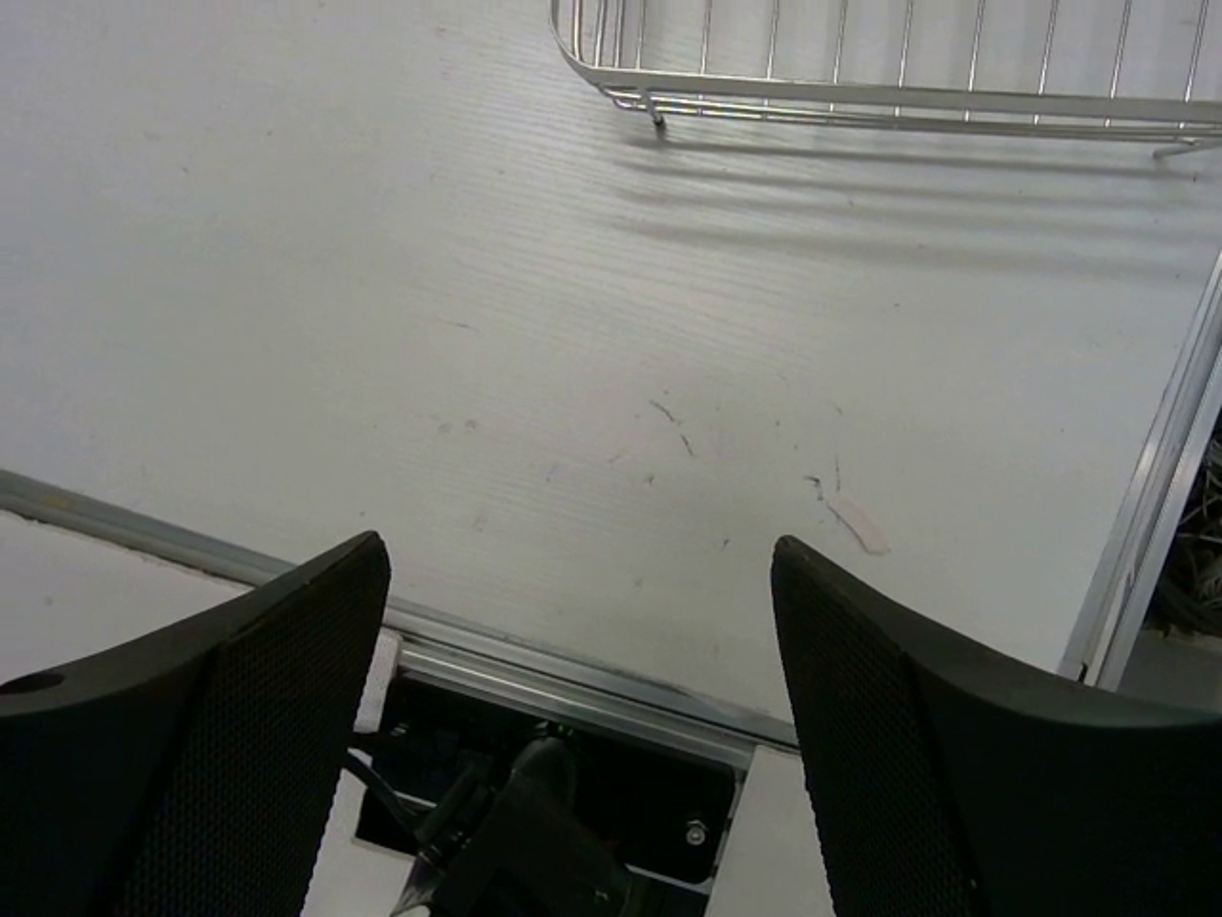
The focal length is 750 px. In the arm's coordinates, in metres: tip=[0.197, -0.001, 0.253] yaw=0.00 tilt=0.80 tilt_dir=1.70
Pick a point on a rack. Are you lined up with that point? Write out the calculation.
Rack: at (1033, 67)
Where the gripper would land if lowered straight down: (660, 457)
Gap right in the picture ≈ 0.173 m
Gap up in the picture ≈ 0.187 m
Picture right, in the arm's axes = (cos(yaw), sin(yaw)) = (cos(0.00), sin(0.00)) = (1.000, 0.000)
Picture up, in the arm's axes = (-sin(yaw), cos(yaw)) = (0.000, 1.000)
Move = gap right · picture right + gap up · picture up = 0.173 · (1.000, 0.000) + 0.187 · (0.000, 1.000) = (0.173, 0.187) m
Goal = tip + move = (0.197, -0.001) + (0.173, 0.187) = (0.370, 0.186) m
Distance to move = √(0.173² + 0.187²) = 0.255 m
Lined up (within 0.02 m)? 0.255 ≥ 0.02, so no
